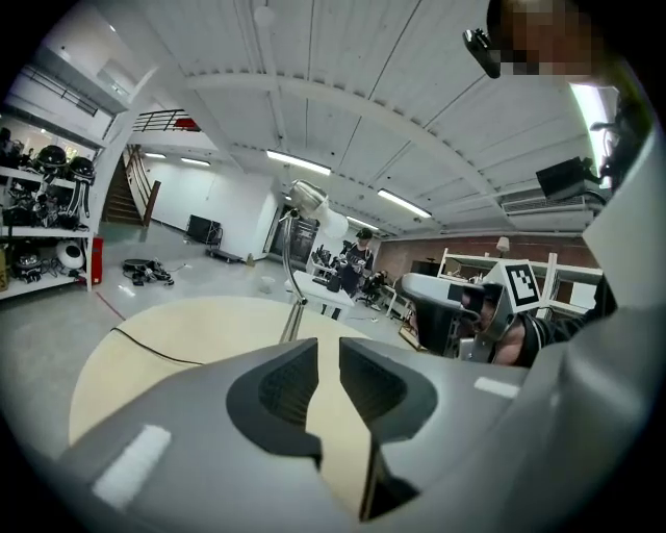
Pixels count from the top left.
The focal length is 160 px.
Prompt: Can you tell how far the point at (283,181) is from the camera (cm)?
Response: 481.5 centimeters from the camera.

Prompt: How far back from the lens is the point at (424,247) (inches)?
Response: Close to 172.9 inches.

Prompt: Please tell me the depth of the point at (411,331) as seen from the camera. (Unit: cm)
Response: Around 293.6 centimeters.

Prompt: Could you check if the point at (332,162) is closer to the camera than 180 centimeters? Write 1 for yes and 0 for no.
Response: 0

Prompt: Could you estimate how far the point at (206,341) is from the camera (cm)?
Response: Around 35.5 centimeters.

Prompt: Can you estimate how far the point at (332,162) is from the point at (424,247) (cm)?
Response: Around 360.2 centimeters, point to point.

